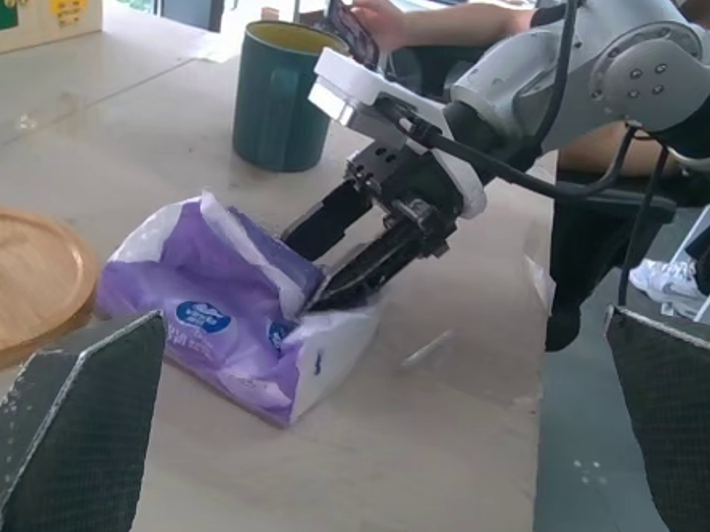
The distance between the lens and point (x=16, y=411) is 2.5 inches.
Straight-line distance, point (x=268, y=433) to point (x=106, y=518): 7.9 inches.
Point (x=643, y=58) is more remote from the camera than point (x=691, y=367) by 8.8 inches.
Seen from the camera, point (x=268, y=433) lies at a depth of 10.6 inches.
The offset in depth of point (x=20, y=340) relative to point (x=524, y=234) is -8.0 inches.
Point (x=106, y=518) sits 2.9 inches from the camera.
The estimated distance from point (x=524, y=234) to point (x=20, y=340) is 13.4 inches.
